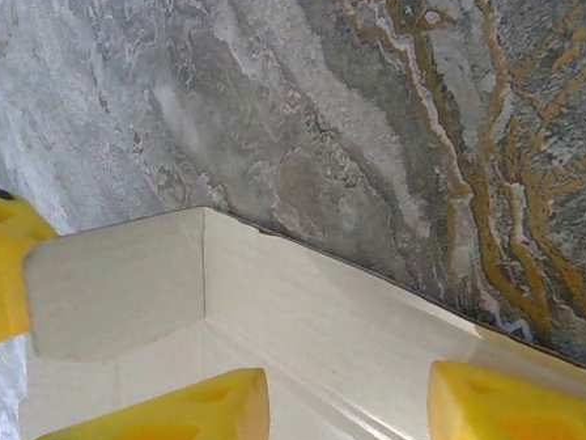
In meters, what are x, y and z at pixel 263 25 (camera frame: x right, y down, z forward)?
(-0.007, -0.048, 0.125)

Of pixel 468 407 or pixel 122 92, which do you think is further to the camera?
pixel 122 92

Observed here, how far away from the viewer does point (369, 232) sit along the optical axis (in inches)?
4.24

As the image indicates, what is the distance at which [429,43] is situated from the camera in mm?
88

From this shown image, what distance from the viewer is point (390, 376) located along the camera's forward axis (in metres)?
0.11

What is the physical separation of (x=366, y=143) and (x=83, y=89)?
17.2cm

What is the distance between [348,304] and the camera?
11.5 cm

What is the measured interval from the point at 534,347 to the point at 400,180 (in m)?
0.04

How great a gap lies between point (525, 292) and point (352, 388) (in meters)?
0.05

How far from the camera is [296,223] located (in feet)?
0.42

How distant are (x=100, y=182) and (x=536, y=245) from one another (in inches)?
7.86

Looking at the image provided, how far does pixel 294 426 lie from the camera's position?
0.451ft

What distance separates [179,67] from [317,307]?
0.288 feet

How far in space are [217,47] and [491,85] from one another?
8.6cm

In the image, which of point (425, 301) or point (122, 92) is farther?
point (122, 92)

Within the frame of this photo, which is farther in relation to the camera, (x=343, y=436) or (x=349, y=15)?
(x=343, y=436)

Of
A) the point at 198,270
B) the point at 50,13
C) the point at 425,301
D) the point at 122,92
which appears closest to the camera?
the point at 425,301

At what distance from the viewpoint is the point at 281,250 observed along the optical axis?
0.13 metres

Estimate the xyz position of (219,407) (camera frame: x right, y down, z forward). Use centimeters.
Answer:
(-1.1, 2.7, 7.7)

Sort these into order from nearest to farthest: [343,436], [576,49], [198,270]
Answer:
[576,49], [343,436], [198,270]

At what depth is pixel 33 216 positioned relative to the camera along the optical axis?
148 millimetres

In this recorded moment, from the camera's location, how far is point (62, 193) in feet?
0.92

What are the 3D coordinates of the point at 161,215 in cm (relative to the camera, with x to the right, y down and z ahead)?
(-3.8, -0.1, 15.2)
